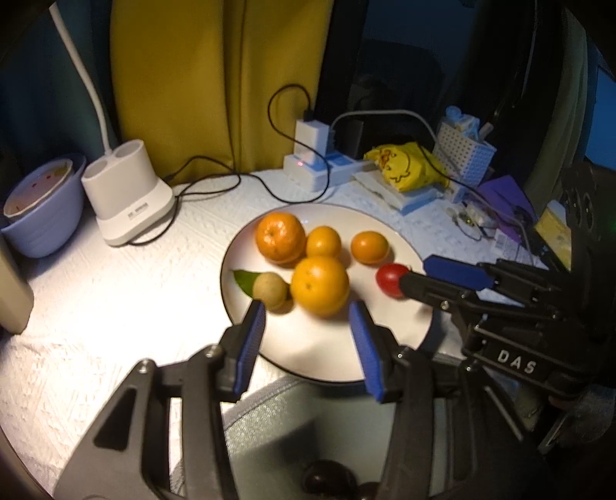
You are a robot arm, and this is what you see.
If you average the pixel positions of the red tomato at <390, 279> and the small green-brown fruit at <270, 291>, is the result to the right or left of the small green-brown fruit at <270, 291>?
Right.
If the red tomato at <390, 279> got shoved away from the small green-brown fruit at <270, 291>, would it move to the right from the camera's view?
Yes.
